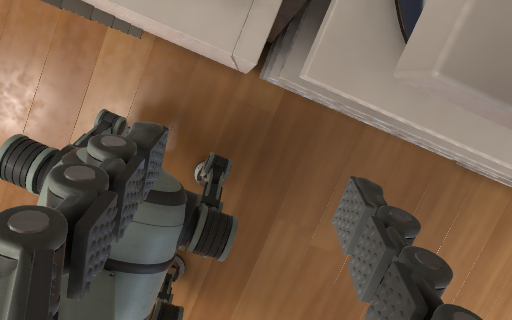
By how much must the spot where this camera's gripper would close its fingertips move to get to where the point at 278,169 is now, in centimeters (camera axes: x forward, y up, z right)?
(116.0, -1.8, 7.4)

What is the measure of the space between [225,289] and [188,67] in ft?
2.452

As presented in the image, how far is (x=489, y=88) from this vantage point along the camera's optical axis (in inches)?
4.08

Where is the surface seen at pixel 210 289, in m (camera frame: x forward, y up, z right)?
(1.385, -0.442, -0.155)

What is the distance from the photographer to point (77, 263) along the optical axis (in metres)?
0.094

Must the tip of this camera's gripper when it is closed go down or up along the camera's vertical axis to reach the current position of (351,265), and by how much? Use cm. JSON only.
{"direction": "down", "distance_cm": 2.4}

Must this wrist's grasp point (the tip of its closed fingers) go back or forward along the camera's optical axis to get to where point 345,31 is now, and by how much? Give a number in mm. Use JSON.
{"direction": "forward", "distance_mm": 163}

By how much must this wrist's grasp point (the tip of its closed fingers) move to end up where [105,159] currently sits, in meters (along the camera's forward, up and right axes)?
(-0.027, 0.013, -0.044)

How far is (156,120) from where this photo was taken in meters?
1.265

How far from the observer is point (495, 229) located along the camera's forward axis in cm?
137.5

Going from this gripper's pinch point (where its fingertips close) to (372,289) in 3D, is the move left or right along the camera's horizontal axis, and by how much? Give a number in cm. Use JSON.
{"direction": "right", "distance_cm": 3.7}

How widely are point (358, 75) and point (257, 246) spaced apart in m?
1.102

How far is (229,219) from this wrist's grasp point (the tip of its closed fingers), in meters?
0.640

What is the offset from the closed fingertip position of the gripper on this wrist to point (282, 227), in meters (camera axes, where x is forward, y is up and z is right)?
(1.199, -0.212, 0.089)

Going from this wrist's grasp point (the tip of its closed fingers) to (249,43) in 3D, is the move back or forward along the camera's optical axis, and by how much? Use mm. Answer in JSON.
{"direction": "forward", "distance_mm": 191}

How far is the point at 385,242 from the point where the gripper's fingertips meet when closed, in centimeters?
5.0

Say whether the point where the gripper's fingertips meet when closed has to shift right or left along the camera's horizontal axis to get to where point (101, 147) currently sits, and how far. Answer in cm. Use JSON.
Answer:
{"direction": "left", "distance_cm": 4.6}

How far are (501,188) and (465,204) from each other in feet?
0.420

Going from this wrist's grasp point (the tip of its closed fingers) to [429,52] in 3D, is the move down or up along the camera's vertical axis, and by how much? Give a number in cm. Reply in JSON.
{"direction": "up", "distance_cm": 4.2}

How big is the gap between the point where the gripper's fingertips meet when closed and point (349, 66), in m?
0.203
